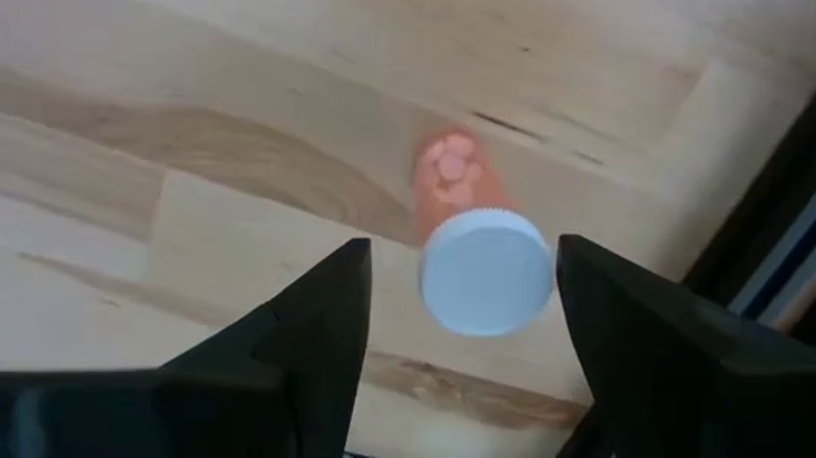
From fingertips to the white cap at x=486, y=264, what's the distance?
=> The white cap at x=486, y=264 is located 1.6 cm from the end effector's fingertips.
